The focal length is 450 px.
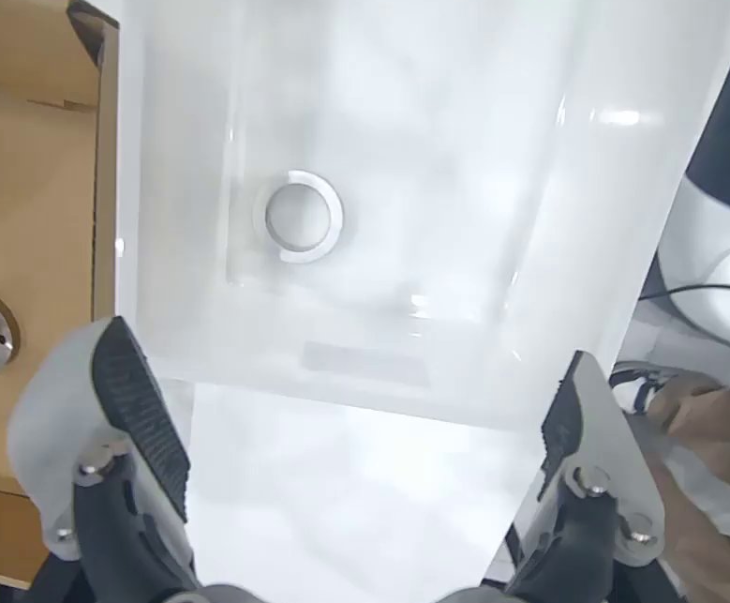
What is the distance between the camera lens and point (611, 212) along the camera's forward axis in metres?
0.261

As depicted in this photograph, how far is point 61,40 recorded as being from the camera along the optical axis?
18.8 centimetres

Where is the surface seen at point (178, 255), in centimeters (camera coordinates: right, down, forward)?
(-10.9, -2.7, 25.7)

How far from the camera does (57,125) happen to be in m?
0.238

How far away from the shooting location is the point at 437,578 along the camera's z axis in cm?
34.7

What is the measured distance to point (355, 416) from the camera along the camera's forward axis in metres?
0.298

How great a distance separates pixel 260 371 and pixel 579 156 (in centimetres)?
22.2

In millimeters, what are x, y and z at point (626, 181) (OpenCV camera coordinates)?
(142, -65, 256)

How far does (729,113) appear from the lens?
22.18 inches

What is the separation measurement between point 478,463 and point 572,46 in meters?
0.253

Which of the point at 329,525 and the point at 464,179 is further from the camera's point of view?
the point at 329,525

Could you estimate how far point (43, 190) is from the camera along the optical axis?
9.79 inches

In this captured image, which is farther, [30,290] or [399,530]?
[399,530]

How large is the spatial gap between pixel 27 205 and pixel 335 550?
12.57 inches

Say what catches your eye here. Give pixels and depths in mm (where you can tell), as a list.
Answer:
- translucent white plastic bin (184, 116): 231 mm
- silver metal ring (299, 217)

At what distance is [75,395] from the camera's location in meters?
0.088

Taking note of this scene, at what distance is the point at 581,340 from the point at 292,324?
6.91 inches

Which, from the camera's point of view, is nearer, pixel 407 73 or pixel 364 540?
pixel 407 73
